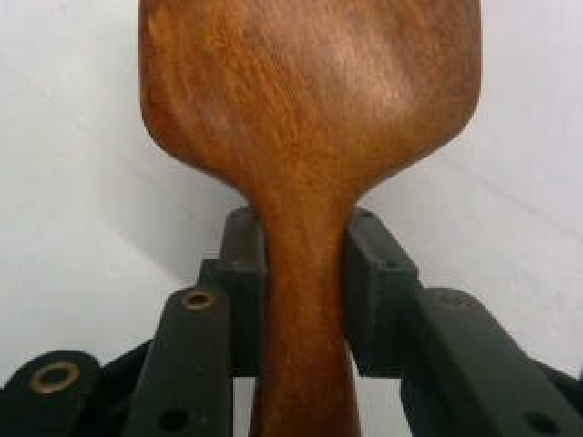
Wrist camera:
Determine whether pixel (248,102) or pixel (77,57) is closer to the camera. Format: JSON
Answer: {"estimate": "pixel (248,102)"}
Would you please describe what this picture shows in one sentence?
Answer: A dark robotic gripper is holding a brown wooden utensil, which looks like a spatula, by its narrow part above a plain white surface.
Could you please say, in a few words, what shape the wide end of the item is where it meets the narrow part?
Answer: Rounded corners tapering inward
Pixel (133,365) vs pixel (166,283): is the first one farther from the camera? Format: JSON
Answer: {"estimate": false}
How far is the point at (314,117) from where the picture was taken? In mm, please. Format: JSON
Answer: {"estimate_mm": 83}
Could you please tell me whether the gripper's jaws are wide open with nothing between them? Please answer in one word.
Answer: No
